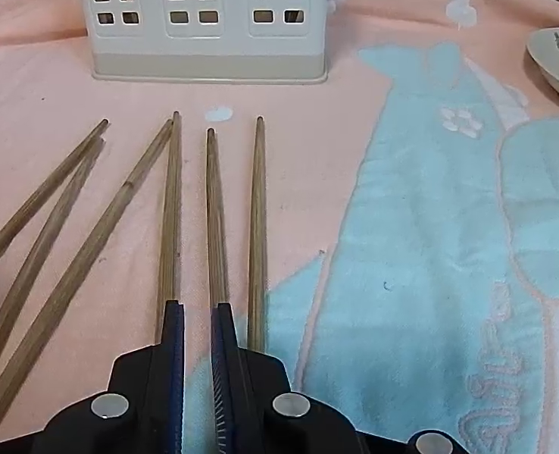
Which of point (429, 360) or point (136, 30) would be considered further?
point (136, 30)

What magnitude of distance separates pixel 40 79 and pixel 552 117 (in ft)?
1.416

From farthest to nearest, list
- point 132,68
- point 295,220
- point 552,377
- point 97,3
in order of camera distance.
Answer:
1. point 132,68
2. point 97,3
3. point 295,220
4. point 552,377

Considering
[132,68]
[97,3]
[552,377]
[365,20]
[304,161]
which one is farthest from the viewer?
[365,20]

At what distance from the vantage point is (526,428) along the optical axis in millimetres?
153

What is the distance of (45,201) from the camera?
0.237m

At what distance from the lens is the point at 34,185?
247 mm

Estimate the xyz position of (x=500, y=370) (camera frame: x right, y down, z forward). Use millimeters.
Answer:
(94, 59, 173)

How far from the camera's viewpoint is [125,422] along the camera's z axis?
0.072 m

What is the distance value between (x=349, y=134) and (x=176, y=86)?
13.9 centimetres

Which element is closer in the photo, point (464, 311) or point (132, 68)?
point (464, 311)

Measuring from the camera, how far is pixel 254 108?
0.315 metres

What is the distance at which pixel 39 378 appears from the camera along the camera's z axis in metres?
0.161

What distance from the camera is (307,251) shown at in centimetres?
21.9

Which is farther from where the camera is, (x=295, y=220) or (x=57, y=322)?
(x=295, y=220)

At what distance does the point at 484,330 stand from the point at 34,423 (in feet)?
0.610

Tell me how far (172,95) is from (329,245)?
0.179 metres

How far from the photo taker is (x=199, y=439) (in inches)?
5.95

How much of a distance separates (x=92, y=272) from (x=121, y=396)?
137 millimetres

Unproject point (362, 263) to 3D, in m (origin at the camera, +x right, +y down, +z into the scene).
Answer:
(0.039, 0.017, 0.214)

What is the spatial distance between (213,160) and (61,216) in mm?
92

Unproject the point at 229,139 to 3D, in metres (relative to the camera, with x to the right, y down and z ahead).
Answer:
(-0.031, -0.054, 0.285)

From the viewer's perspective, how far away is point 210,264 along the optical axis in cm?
20.9
